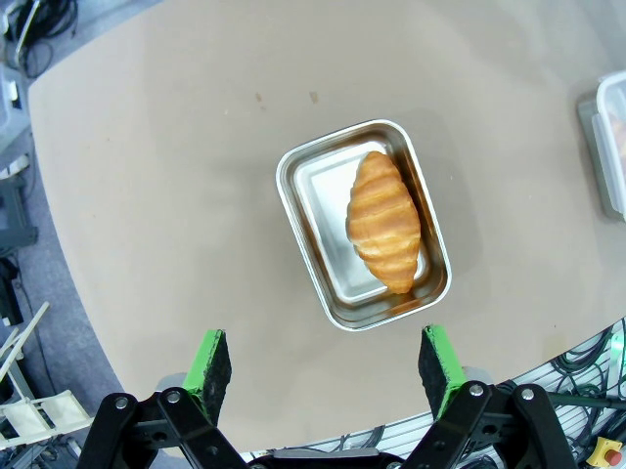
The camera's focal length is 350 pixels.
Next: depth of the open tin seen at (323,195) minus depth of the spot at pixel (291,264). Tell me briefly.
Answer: Close to -13.1 centimeters.
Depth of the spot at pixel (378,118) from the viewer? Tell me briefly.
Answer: I'd say 35.1 centimeters.
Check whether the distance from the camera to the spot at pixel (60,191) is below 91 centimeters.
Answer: yes
